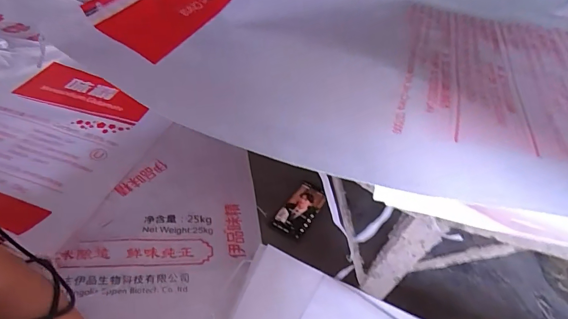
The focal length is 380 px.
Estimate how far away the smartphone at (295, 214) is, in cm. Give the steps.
Edges: (316, 187), (283, 233)
Real size parallel to the image plane ≈ 12.4 cm
Size in the image = √((316 - 283)² + (233 - 187)²) = 57 px
Distance from the camera = focal length · real size / size in the image = 380 · 12.4 / 57 = 82.7 cm
